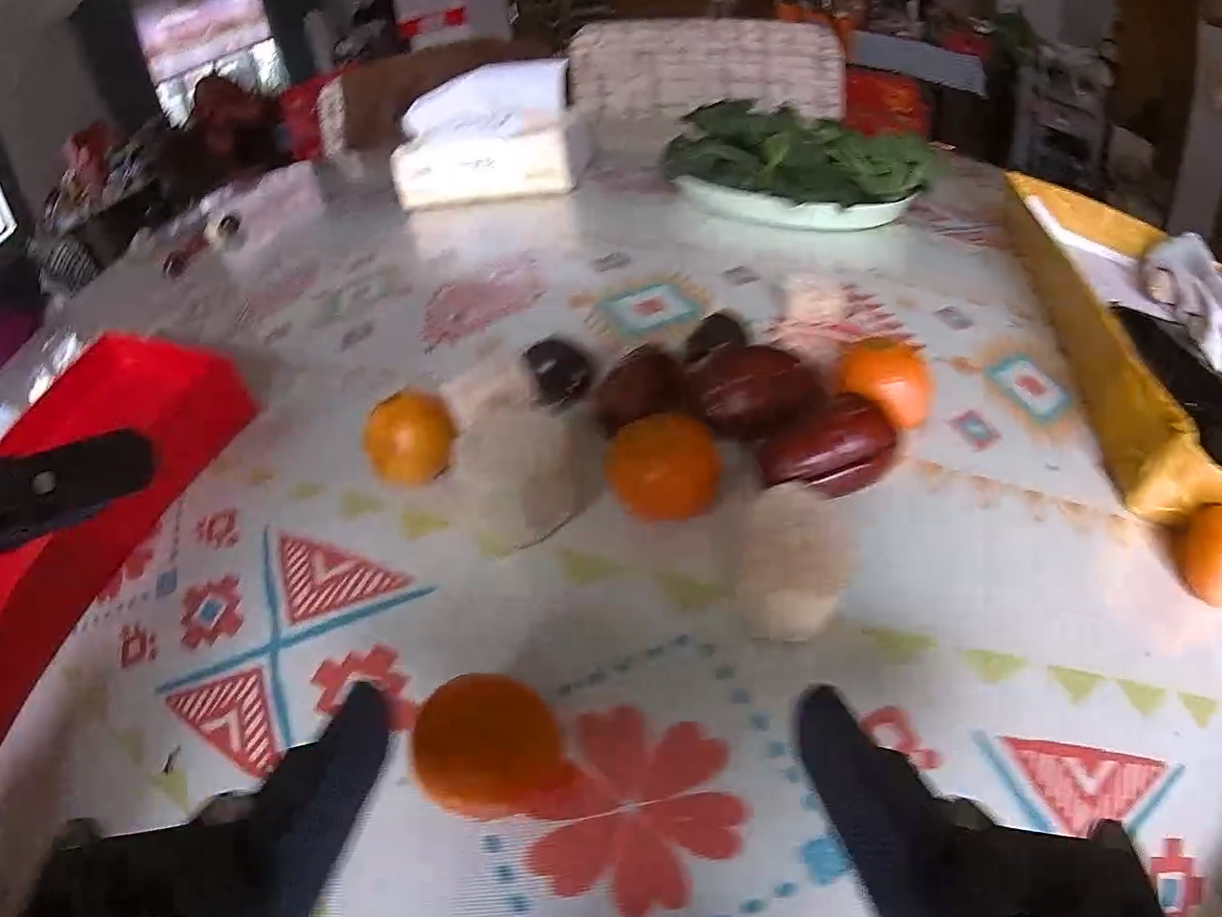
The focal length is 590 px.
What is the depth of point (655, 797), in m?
0.13
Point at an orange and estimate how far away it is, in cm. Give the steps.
Position in the image: (662, 458)
Endpoints: (606, 467), (720, 467)
Size in the image = 720 - 606 = 114 px
Real size ~ 3.3 cm
Depth = focal length * real size / size in the image = 590 * 3.3 / 114 = 17.1 cm
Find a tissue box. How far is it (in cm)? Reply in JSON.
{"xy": [434, 169], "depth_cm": 37.5}
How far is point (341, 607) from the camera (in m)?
0.17
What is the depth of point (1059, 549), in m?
0.15
